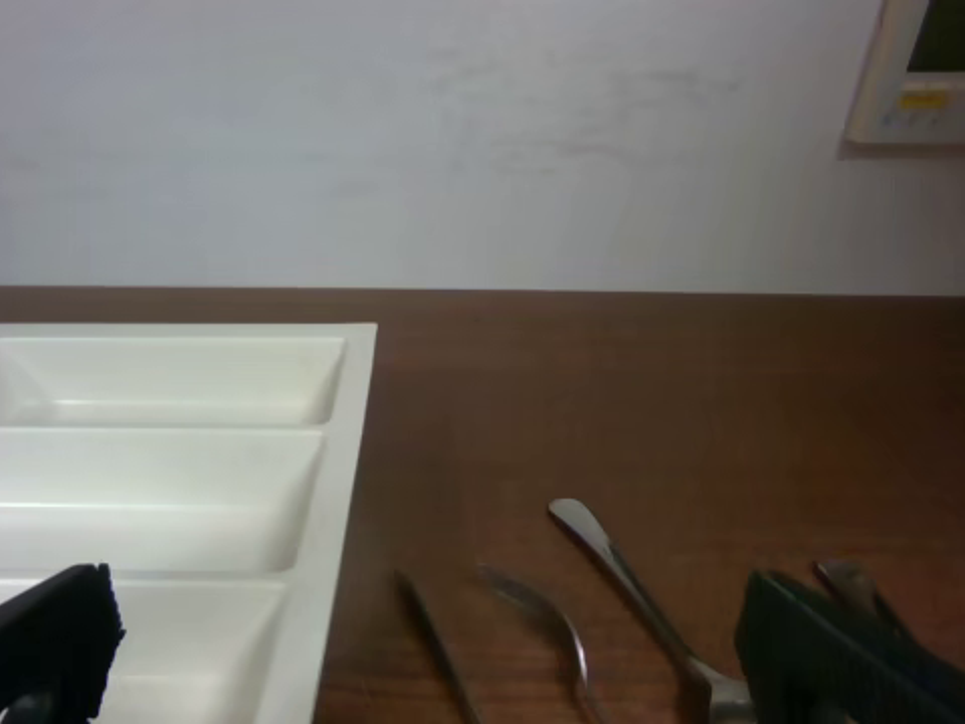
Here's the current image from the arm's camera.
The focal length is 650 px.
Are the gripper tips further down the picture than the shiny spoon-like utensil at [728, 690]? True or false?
false
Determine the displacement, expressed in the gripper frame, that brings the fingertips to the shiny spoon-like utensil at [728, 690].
right 12.3 cm, down 15.8 cm, forward 11.1 cm
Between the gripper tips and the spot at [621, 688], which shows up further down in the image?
the spot at [621, 688]
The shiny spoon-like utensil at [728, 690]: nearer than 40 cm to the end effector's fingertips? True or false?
true
